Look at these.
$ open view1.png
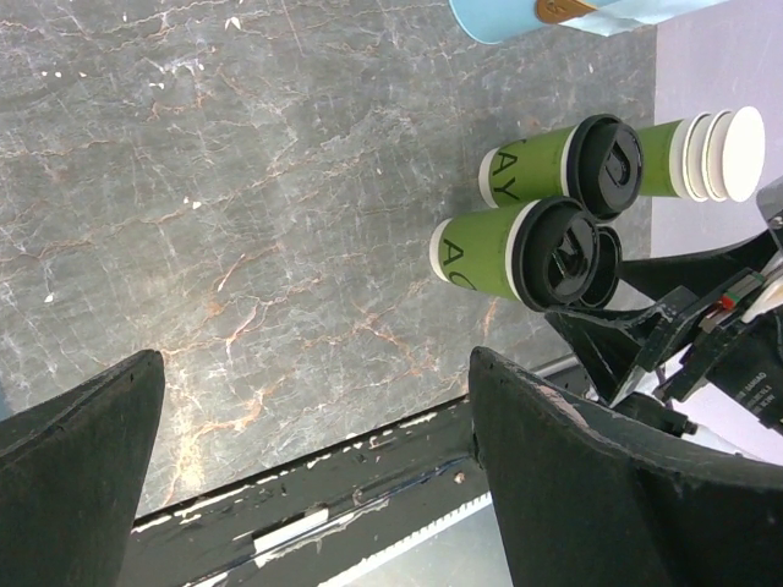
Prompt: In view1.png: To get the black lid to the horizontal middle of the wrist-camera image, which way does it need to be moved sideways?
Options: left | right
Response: left

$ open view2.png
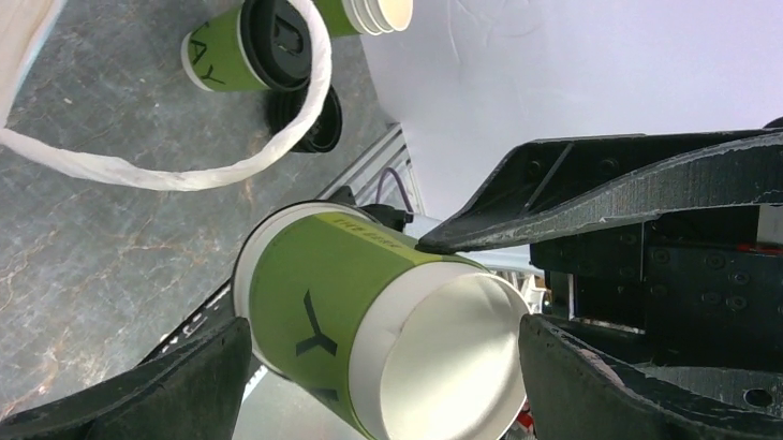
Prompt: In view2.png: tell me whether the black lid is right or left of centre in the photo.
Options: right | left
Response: left

